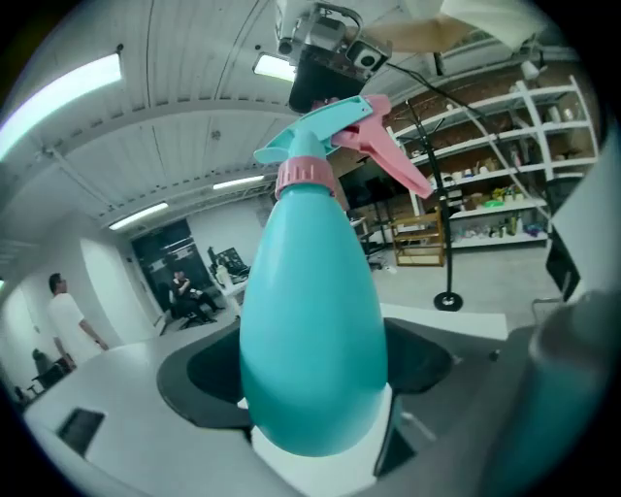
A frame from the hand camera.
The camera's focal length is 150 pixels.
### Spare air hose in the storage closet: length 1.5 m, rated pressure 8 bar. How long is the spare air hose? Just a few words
1.5 m

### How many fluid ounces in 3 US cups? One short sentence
3 US cups is 24 US fluid ounces.

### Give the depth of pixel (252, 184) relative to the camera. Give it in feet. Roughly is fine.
14 feet.

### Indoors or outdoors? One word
Indoors

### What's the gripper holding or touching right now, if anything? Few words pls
a teal spray bottle

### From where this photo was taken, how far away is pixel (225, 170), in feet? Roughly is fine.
10 feet.

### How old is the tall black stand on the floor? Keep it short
can't tell from the photo

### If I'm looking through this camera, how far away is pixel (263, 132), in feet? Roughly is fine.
8 feet.

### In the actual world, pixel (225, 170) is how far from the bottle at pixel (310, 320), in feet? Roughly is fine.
14 feet.

